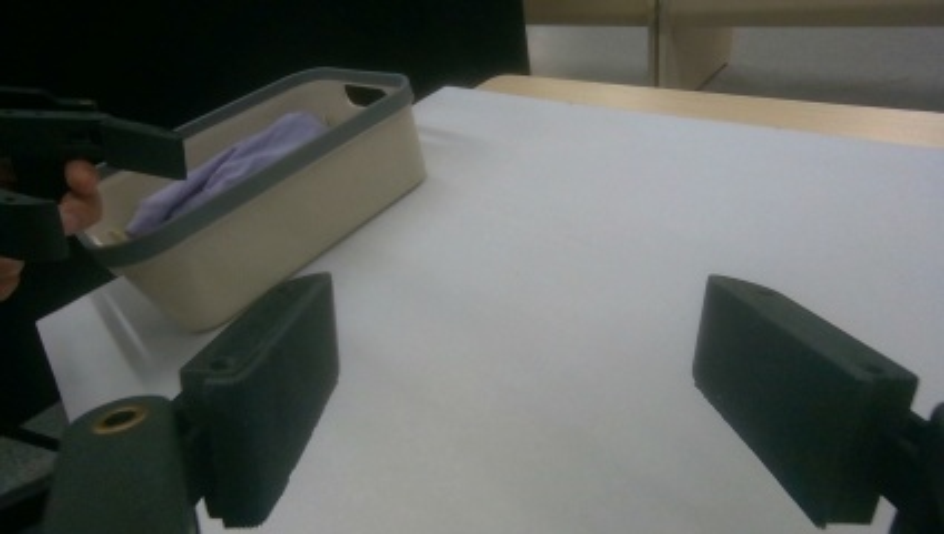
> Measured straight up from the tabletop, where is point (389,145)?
Roughly 5.2 centimetres.
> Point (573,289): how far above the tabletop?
Roughly 0.0 centimetres.
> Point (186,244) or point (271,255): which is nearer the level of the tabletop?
Point (271,255).
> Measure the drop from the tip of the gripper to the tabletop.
Roughly 13.7 centimetres.
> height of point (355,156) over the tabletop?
Roughly 6.0 centimetres.
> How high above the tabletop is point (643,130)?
Roughly 0.0 centimetres.
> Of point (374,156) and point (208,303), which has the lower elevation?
Point (208,303).
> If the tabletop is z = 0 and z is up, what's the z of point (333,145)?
Roughly 7.8 centimetres.
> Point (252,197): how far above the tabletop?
Roughly 7.6 centimetres.
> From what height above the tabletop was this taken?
Roughly 21.4 centimetres.
